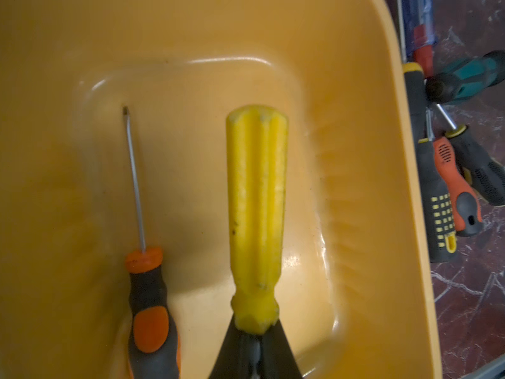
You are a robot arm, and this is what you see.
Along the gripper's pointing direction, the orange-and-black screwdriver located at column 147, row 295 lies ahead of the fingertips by 13 mm.
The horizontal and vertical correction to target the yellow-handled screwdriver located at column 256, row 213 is 1 mm to the right and 56 mm up.
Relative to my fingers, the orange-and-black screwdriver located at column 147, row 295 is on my left.
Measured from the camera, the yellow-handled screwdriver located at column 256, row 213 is 59 mm away.
